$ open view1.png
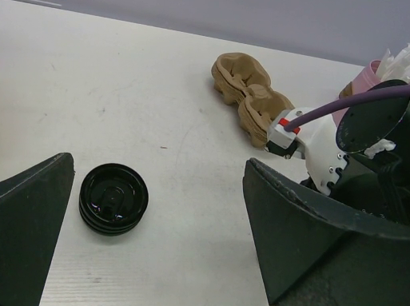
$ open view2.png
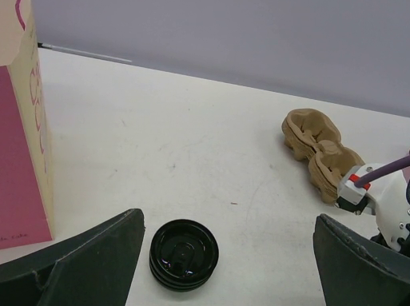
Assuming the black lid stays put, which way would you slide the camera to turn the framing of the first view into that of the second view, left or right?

left

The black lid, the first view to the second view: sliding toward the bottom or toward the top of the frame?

toward the bottom

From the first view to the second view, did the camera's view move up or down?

up

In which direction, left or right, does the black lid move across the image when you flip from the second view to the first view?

left

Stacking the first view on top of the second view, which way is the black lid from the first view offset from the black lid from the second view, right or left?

left

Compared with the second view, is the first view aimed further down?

yes

